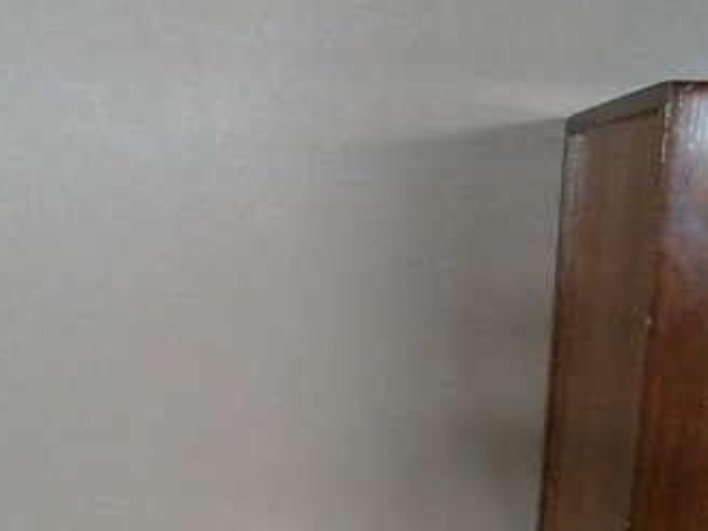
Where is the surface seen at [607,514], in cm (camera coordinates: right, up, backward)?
(14.1, -13.9, -45.8)

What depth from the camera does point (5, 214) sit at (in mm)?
632

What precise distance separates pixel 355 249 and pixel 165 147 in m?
0.159

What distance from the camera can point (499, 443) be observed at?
2.089ft

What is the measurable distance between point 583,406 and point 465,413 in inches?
4.95

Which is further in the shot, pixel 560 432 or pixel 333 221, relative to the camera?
pixel 333 221

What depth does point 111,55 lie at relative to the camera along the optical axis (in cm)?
62.0

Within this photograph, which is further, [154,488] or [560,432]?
[154,488]

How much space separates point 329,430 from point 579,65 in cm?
32.3

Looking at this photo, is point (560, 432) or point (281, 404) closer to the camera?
point (560, 432)

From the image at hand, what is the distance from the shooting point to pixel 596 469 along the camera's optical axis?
19.25 inches

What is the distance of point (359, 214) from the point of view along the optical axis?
2.052ft

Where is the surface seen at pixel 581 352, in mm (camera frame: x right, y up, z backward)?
(147, -57, -544)

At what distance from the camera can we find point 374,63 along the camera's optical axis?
2.021ft

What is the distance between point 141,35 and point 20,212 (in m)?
0.160

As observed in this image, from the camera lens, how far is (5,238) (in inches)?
24.94

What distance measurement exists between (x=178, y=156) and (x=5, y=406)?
241mm

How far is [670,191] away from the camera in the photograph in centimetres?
40.8

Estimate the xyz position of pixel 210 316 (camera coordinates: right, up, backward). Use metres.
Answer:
(-0.110, -0.039, -0.635)

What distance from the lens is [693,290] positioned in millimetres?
411

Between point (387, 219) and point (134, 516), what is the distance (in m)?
0.310
